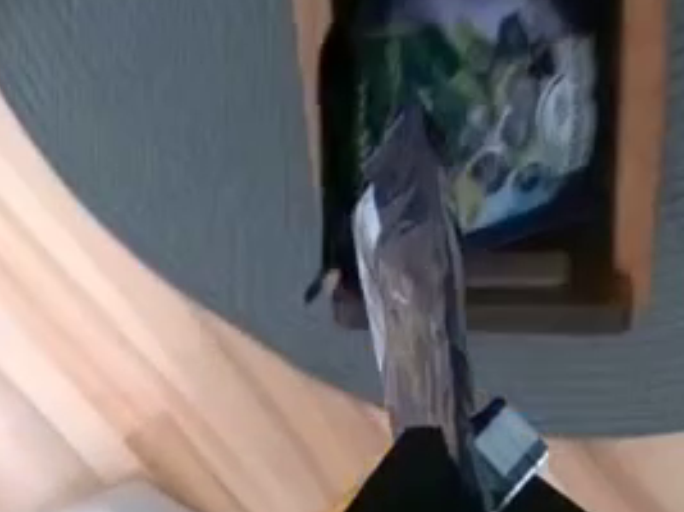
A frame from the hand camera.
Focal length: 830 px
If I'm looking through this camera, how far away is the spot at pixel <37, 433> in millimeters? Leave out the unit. 333
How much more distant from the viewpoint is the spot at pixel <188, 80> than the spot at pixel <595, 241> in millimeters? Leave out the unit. 65
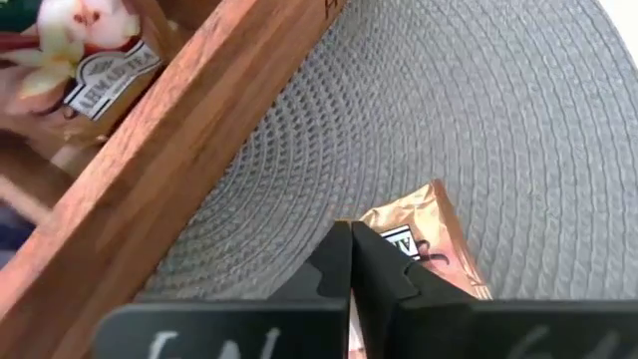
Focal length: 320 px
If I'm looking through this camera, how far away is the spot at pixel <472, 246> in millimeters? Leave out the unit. 118
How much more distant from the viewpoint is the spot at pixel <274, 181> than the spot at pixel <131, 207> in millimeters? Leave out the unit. 36
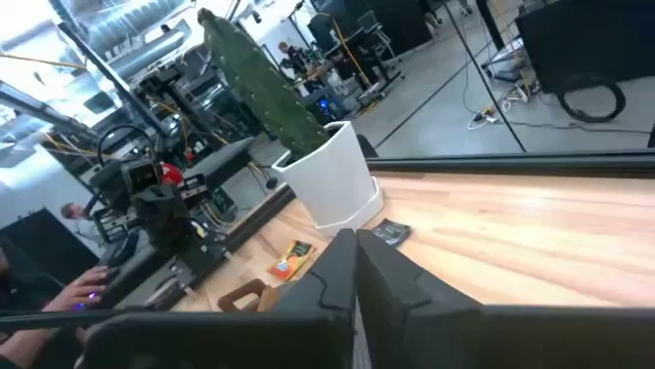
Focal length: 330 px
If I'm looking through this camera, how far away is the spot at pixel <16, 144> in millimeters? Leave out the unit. 3796
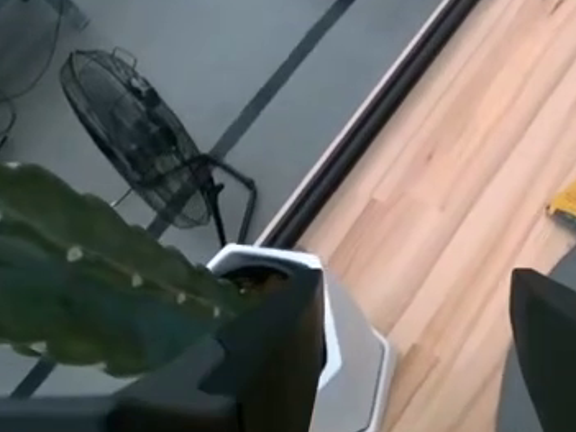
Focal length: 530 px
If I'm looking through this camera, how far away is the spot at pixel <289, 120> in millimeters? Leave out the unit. 1779
